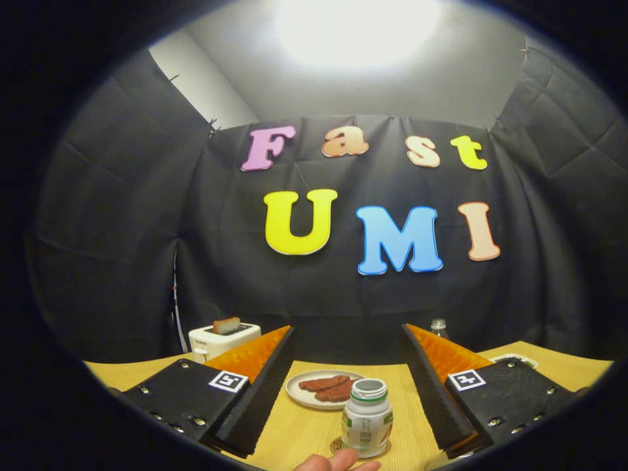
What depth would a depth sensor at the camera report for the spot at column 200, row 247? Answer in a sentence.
It's about 82.2 cm away.

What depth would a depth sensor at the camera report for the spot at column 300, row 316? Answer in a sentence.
It's about 69.2 cm away.

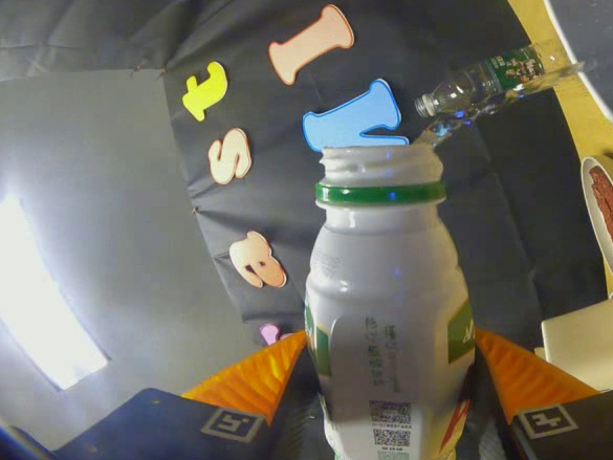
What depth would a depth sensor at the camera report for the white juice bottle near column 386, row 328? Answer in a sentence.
It's about 9.1 cm away.

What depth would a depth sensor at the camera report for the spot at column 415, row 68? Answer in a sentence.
It's about 66.5 cm away.

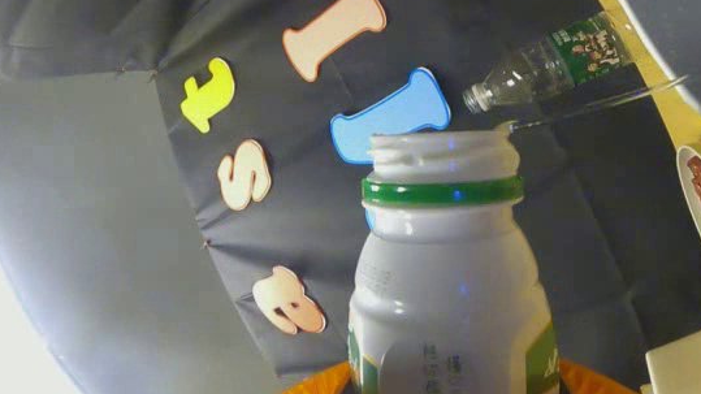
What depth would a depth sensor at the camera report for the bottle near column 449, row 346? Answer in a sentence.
It's about 8.8 cm away.

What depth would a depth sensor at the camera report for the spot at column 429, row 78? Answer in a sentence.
It's about 78.5 cm away.

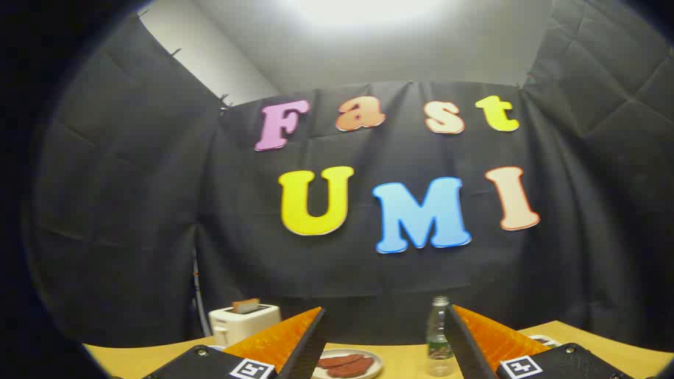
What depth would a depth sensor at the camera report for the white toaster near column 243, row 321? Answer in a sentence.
It's about 43.8 cm away.

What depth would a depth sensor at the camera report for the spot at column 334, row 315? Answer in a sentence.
It's about 70.6 cm away.

